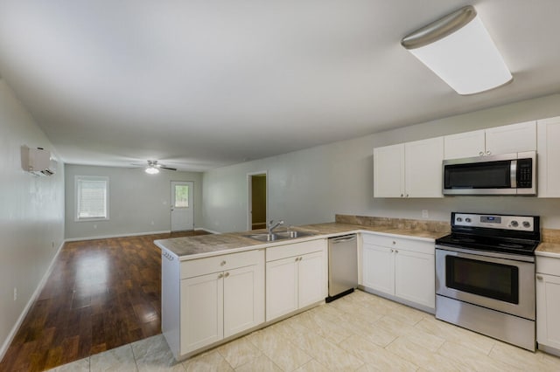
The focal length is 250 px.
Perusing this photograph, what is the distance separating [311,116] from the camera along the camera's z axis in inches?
124

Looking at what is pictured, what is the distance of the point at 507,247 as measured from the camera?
234cm

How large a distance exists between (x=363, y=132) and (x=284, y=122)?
4.33ft

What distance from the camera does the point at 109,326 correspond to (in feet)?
8.70

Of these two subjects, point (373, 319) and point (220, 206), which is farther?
point (220, 206)

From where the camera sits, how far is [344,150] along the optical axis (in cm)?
444

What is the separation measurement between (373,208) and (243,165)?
4.30 meters

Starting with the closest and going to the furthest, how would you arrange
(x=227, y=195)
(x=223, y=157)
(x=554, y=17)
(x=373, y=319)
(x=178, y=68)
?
1. (x=554, y=17)
2. (x=178, y=68)
3. (x=373, y=319)
4. (x=223, y=157)
5. (x=227, y=195)

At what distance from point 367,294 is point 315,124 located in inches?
94.7

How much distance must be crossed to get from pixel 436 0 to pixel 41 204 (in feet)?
17.4

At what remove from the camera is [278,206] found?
600 centimetres

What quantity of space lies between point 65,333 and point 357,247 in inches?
134

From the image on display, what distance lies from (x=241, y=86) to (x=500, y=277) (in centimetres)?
296

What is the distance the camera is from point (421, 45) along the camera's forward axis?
5.14ft

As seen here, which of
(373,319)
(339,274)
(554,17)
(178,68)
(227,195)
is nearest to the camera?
(554,17)

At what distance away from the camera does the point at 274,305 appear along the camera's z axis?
2619mm

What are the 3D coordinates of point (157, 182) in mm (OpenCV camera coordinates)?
(-4319, -108, 8883)

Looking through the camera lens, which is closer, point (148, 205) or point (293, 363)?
point (293, 363)

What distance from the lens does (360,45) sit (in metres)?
1.68

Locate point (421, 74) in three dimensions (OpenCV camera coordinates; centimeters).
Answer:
(116, -92, 208)

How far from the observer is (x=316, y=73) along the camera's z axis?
2.07m

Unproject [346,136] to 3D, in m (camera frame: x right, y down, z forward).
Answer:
(1.10, -0.81, 4.16)

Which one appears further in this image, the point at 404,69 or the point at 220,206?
the point at 220,206
